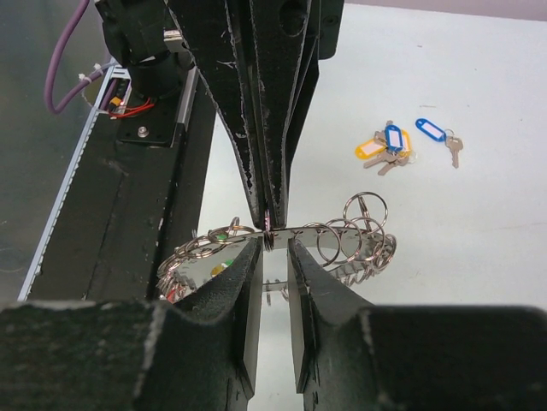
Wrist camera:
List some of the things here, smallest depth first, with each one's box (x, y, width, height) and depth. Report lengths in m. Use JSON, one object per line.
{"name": "silver key", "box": [378, 157, 31, 19], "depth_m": 0.453}
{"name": "silver key", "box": [363, 151, 35, 18], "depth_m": 0.454}
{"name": "yellow key tag", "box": [355, 139, 31, 21], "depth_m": 0.458}
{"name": "yellow key tag", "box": [399, 130, 14, 27], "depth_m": 0.459}
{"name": "blue key tag", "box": [385, 125, 19, 27], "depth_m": 0.466}
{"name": "silver key", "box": [374, 131, 13, 15], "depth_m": 0.466}
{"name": "silver key", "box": [445, 136, 18, 33], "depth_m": 0.473}
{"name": "blue key tag", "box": [415, 118, 31, 24], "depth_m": 0.482}

